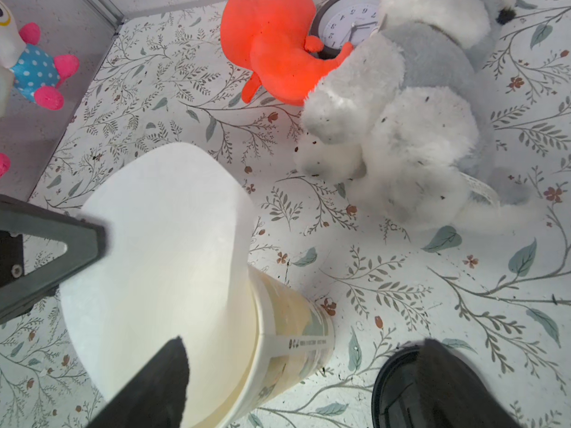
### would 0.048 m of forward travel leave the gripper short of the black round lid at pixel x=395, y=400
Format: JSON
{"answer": true}

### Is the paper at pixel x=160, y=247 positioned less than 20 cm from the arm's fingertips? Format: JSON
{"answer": true}

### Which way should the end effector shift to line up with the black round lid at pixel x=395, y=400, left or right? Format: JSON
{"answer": "right"}

